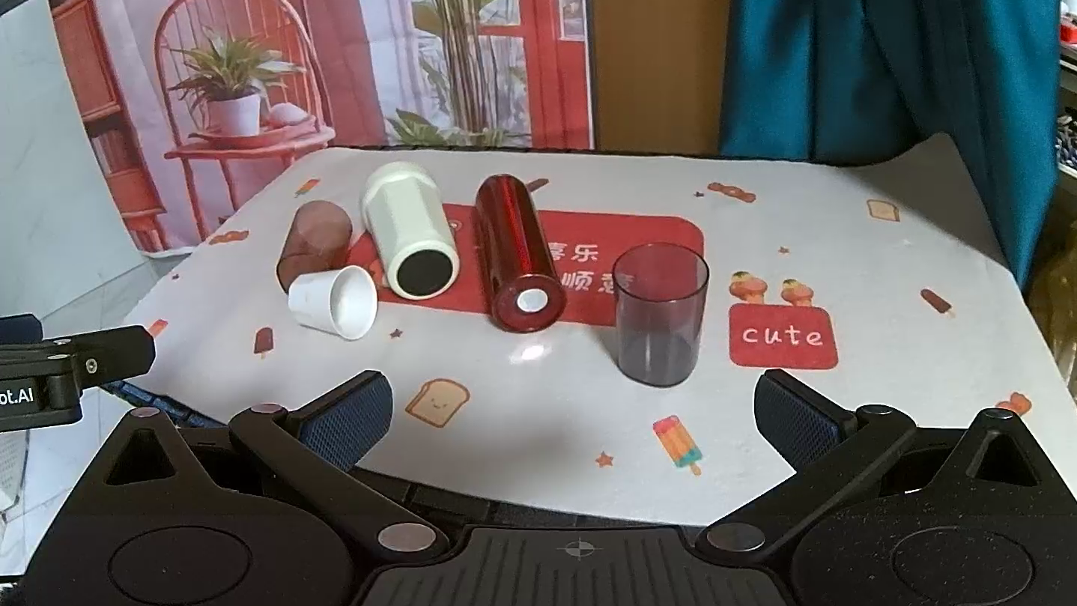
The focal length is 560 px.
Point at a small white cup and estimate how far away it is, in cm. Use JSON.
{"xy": [338, 301], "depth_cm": 45.6}
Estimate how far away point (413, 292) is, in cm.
50.8
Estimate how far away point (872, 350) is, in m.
0.422
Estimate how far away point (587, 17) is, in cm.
86.6
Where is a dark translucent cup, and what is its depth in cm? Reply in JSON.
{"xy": [659, 281], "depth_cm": 40.6}
